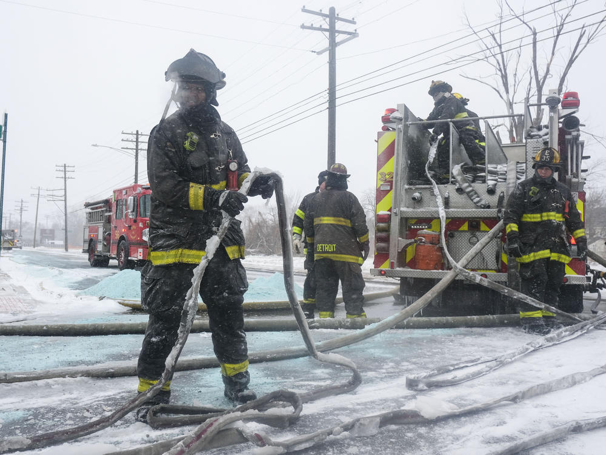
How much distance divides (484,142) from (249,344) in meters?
3.79

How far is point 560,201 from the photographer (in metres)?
4.75

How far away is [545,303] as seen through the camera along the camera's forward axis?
475 cm

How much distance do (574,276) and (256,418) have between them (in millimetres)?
3986

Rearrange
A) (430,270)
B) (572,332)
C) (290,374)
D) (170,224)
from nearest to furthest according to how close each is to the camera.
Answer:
(170,224) → (290,374) → (572,332) → (430,270)

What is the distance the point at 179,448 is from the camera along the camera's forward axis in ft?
5.84

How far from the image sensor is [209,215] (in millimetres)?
2592

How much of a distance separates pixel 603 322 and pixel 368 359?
2875mm

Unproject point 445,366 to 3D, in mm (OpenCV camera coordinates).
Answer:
(887, 868, 3141)

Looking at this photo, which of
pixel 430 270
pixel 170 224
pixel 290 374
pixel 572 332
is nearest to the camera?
pixel 170 224

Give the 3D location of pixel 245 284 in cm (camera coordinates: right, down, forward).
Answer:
(-30, 30, 265)

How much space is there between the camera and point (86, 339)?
4.17 metres

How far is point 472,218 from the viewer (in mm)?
5180

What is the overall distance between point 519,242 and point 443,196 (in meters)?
0.91

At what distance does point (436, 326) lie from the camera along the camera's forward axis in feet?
15.0

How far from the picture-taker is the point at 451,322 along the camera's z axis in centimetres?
461

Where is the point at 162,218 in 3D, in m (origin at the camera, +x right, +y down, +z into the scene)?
(-0.71, -0.04, 2.52)

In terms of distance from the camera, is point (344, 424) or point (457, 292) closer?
point (344, 424)

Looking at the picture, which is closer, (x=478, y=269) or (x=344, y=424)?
(x=344, y=424)

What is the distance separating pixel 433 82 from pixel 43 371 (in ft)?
16.8

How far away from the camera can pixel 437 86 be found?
600 cm

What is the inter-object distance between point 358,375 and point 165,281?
118cm
